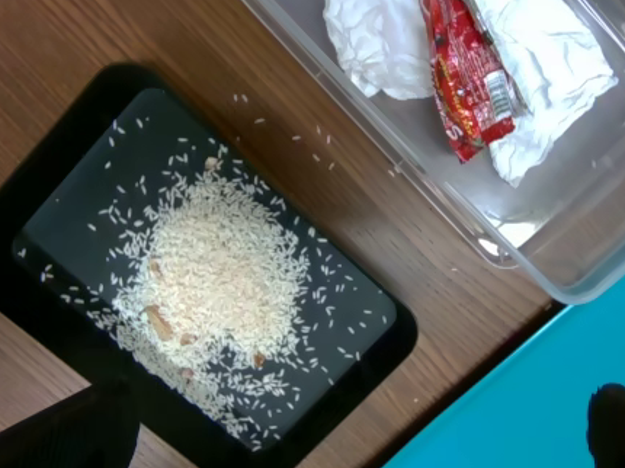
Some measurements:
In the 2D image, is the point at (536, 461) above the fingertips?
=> no
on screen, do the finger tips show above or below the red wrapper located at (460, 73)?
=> below
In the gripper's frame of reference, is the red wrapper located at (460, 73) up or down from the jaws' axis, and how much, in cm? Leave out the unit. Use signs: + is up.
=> 3.1
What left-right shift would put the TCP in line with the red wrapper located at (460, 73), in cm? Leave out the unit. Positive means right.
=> 6.2
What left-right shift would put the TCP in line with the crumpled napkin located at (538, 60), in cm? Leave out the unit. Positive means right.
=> 11.6
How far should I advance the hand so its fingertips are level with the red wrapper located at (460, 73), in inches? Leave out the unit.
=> 10.1
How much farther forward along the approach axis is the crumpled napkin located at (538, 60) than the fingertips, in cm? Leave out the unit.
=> 26.5
